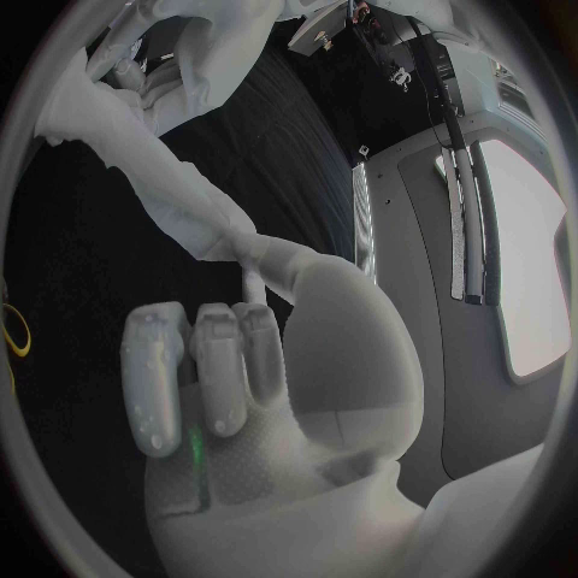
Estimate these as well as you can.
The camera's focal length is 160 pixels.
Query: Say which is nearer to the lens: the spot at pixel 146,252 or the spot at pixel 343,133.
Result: The spot at pixel 146,252.
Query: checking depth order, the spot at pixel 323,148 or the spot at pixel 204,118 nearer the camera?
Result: The spot at pixel 204,118.
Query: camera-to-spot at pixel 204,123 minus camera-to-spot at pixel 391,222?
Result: Roughly -0.98 m.
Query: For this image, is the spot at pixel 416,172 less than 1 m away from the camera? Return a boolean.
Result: False
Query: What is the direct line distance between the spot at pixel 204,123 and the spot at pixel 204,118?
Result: Roughly 0.03 m.
